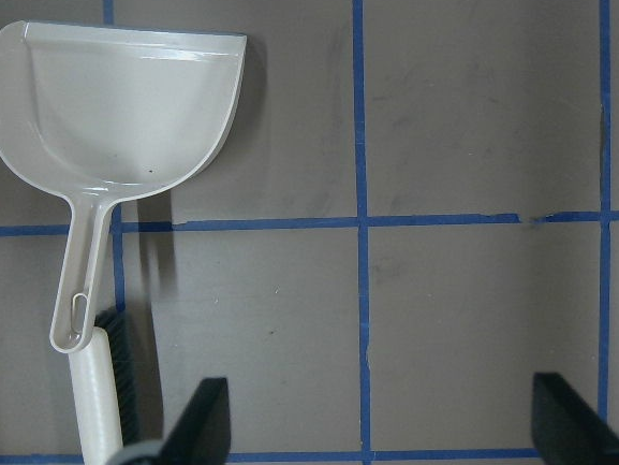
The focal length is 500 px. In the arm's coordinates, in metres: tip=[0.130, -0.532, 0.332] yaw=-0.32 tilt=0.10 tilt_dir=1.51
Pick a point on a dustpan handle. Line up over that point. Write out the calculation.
Dustpan handle: at (86, 245)
Spot straight below the gripper: (364, 266)
Error right in the picture ≈ -0.236 m
Error up in the picture ≈ 0.029 m
Picture right, in the arm's axes = (cos(yaw), sin(yaw)) = (cos(-0.32), sin(-0.32)) = (0.949, -0.315)
Picture up, in the arm's axes = (-sin(yaw), cos(yaw)) = (0.315, 0.949)
Move = error right * picture right + error up * picture up = -0.236 * (0.949, -0.315) + 0.029 * (0.315, 0.949) = (-0.215, 0.102) m
Target = tip + move = (0.130, -0.532) + (-0.215, 0.102) = (-0.085, -0.430) m
Distance to move = sqrt((-0.215)^2 + 0.102^2) = 0.238 m
Lined up before moving (within 0.02 m)? 0.238 >= 0.02, so no
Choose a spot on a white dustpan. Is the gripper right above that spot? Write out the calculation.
White dustpan: at (112, 115)
Spot straight below the gripper: (364, 266)
Error right in the picture ≈ -0.245 m
Error up in the picture ≈ 0.152 m
Picture right, in the arm's axes = (cos(yaw), sin(yaw)) = (cos(-0.32), sin(-0.32)) = (0.949, -0.315)
Picture up, in the arm's axes = (-sin(yaw), cos(yaw)) = (0.315, 0.949)
Move = error right * picture right + error up * picture up = -0.245 * (0.949, -0.315) + 0.152 * (0.315, 0.949) = (-0.185, 0.221) m
Target = tip + move = (0.130, -0.532) + (-0.185, 0.221) = (-0.055, -0.311) m
Distance to move = sqrt((-0.185)^2 + 0.221^2) = 0.288 m
Lined up (within 0.02 m)? 0.288 >= 0.02, so no
